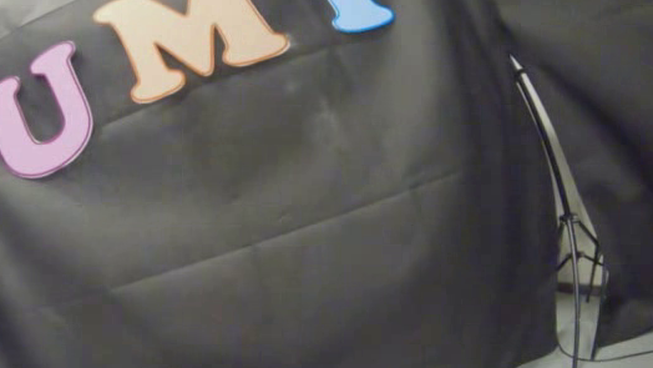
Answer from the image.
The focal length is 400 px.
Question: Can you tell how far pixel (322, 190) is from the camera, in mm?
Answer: 739 millimetres

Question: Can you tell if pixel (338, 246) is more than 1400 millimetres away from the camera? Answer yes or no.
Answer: no

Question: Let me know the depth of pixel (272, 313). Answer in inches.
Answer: 27 inches

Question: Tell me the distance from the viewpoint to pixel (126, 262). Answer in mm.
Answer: 659 millimetres

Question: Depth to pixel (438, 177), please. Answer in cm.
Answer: 78 centimetres

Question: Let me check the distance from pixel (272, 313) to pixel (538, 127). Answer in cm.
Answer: 77 centimetres

